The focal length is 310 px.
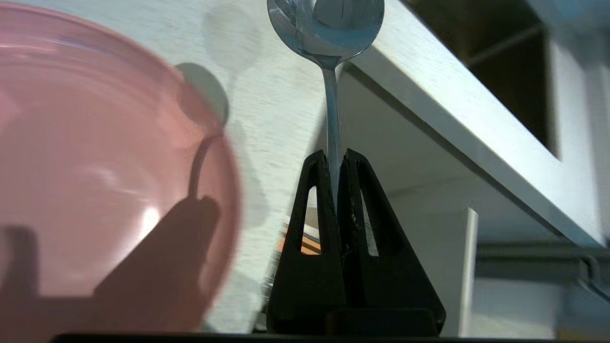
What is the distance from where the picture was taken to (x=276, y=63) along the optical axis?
25.8 cm

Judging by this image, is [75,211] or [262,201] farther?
[262,201]

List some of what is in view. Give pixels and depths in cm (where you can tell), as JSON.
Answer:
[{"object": "spoon", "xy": [329, 57]}, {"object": "white counter", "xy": [281, 119], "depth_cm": 25.0}, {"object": "pink plate", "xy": [95, 166], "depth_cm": 17.4}]

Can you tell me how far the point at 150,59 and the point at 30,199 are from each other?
96 millimetres

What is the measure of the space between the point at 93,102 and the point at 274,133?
0.12 metres

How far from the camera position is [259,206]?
225 millimetres

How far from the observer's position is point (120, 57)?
7.03 inches

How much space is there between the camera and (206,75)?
22.3 cm

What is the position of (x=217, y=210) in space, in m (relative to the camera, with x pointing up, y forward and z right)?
(-0.022, 0.199, -0.055)

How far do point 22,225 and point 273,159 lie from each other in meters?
0.15

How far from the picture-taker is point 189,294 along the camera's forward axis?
0.18m

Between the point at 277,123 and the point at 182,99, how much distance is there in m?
0.08

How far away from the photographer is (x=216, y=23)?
23.5cm

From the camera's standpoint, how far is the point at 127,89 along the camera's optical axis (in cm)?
18.4

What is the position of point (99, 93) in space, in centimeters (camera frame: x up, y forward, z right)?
(4.7, 17.8, -11.7)

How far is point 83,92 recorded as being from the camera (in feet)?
0.57

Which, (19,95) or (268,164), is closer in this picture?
(19,95)
